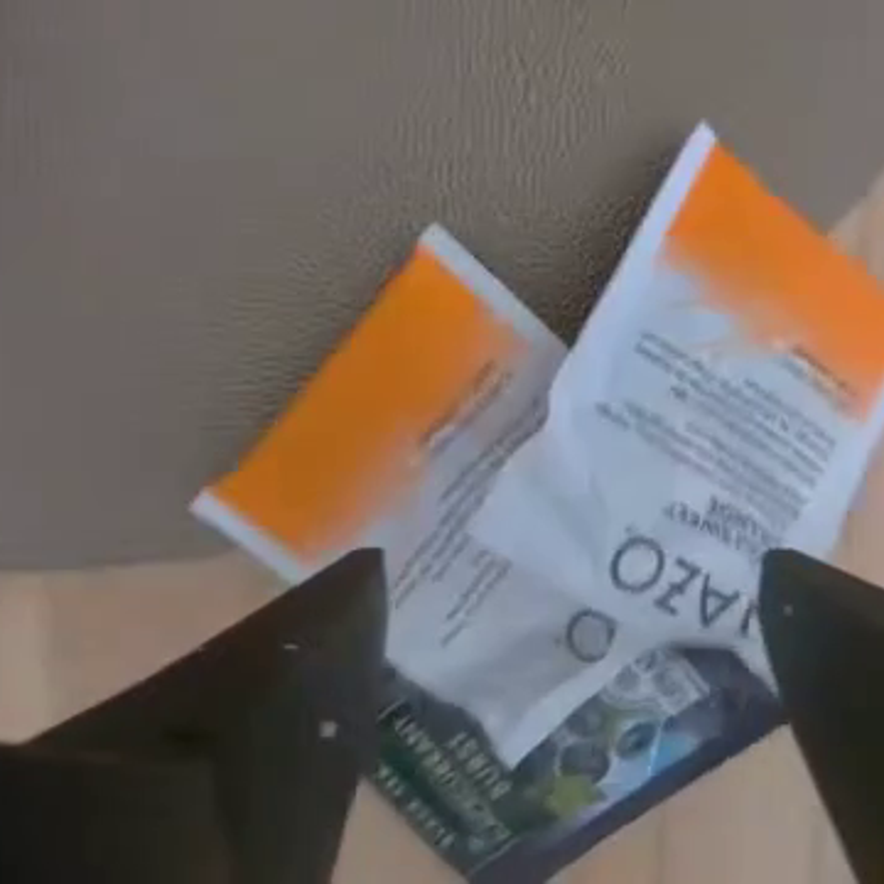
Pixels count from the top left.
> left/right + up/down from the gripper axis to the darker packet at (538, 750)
Left: 0.004 metres; down: 0.051 metres
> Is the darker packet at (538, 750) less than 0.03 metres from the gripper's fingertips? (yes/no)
No
